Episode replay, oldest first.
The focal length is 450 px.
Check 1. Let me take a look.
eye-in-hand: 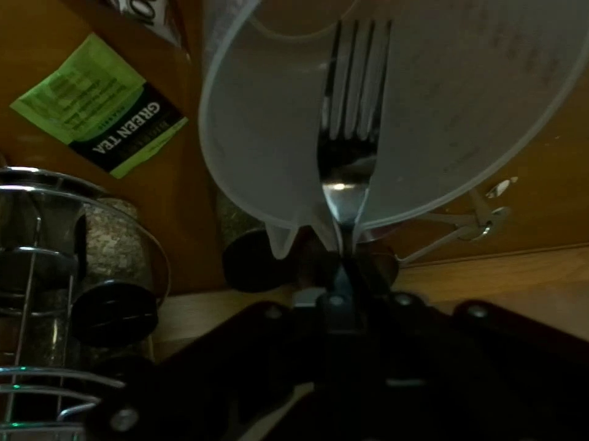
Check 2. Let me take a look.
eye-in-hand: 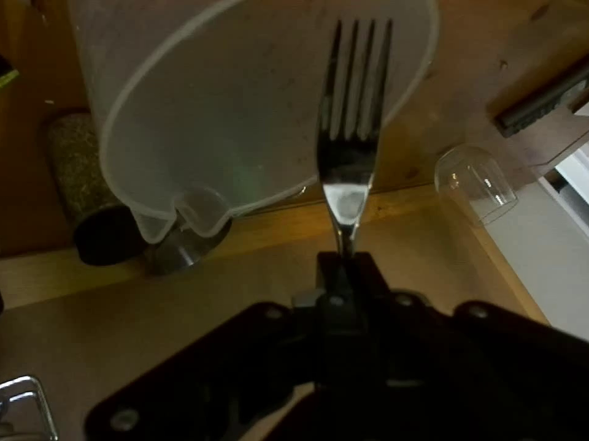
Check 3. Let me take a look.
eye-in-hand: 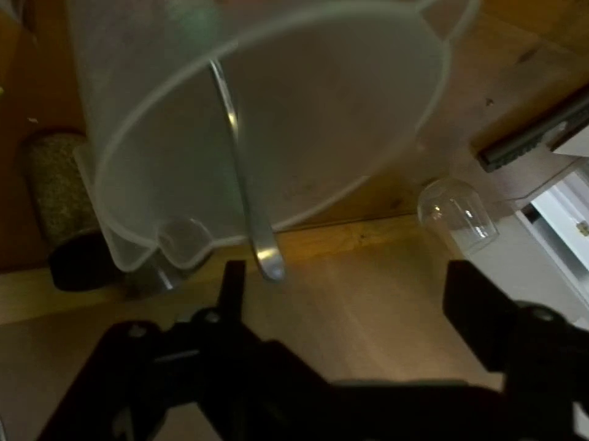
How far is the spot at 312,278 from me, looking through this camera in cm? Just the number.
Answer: 56.2
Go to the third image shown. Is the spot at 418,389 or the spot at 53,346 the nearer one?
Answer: spot at 418,389
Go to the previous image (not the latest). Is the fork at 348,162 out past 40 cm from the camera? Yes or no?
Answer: No
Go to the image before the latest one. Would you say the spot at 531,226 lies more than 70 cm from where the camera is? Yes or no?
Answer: Yes
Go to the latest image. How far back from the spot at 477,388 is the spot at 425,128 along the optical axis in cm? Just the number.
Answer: 40.8
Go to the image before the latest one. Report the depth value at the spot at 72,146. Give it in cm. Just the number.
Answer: 26.6
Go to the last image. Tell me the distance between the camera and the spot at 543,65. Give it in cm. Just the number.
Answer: 51.3
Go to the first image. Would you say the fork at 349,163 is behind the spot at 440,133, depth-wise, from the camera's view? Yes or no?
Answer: No
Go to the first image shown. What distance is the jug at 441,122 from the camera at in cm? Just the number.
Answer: 20.1
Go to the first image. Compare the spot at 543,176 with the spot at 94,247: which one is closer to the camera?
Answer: spot at 94,247
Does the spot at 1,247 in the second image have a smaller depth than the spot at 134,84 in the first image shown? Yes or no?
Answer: No
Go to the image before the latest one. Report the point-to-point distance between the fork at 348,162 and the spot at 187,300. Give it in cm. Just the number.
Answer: 31.9
